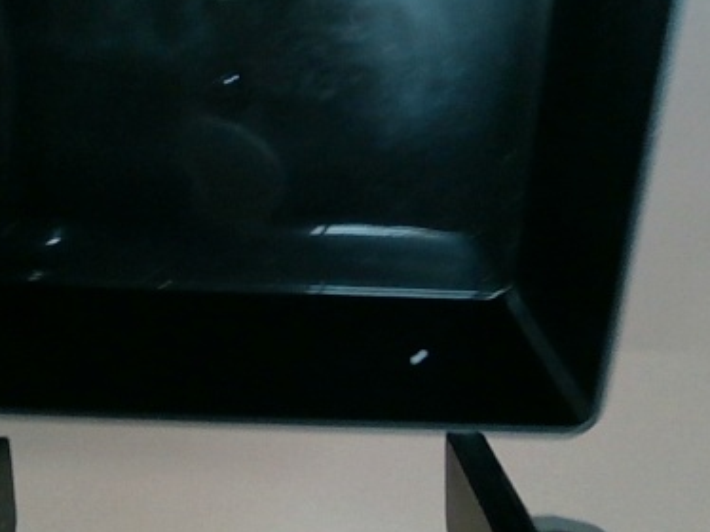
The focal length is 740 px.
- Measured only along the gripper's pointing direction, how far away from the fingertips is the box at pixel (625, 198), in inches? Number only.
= 4.6
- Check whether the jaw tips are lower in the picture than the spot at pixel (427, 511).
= no
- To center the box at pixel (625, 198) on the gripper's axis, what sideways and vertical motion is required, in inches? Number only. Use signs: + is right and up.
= 5.6, 1.5
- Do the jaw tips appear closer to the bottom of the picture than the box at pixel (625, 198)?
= yes
